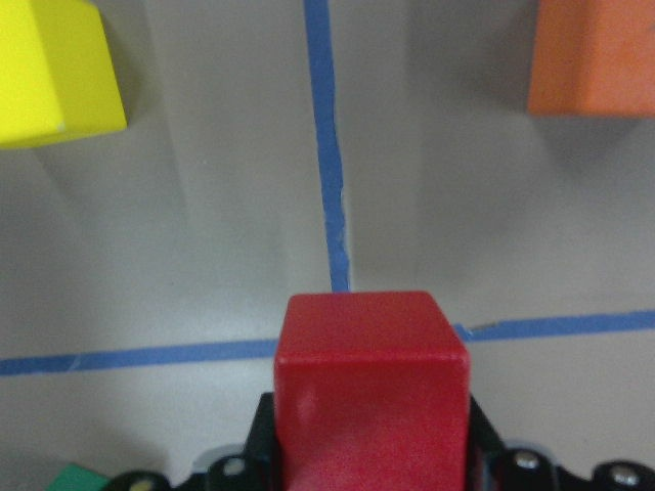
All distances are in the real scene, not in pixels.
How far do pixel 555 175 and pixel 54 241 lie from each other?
0.749 ft

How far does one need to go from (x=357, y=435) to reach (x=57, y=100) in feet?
0.471

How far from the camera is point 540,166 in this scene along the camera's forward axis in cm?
20.2

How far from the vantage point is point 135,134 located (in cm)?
20.8

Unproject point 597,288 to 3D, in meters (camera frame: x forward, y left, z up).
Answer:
(0.214, -0.121, -0.020)

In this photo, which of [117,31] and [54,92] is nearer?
[54,92]

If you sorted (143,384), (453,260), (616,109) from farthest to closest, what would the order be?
(143,384)
(453,260)
(616,109)

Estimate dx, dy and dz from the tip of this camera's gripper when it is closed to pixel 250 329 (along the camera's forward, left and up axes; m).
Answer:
(0.070, 0.050, 0.017)

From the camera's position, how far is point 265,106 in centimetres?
20.2

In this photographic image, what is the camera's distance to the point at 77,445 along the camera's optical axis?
254 millimetres

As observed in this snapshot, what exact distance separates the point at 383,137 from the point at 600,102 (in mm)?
82

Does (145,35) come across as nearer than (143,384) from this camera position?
Yes

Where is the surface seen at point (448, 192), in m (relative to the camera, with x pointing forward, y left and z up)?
(0.207, -0.052, 0.023)

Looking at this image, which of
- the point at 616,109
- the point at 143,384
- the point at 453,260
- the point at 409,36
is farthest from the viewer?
the point at 143,384

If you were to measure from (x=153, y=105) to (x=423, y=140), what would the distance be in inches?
4.58

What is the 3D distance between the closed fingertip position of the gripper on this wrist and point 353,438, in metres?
0.035

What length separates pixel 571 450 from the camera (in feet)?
0.776

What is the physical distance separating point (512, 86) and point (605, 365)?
13.7cm

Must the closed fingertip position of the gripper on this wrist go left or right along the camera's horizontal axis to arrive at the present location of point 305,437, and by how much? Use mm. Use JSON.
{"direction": "left", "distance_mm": 18}

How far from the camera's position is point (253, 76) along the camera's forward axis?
0.654ft

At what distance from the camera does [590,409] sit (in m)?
0.230

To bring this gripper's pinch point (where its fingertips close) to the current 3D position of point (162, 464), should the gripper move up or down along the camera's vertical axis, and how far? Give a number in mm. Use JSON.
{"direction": "down", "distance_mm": 60}

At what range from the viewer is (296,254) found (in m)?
0.219

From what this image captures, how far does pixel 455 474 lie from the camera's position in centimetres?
11.3

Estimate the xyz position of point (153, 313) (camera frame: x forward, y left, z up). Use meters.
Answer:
(0.231, 0.086, -0.033)

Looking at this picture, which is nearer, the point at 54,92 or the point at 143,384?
the point at 54,92

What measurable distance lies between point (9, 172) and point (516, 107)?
0.225 meters
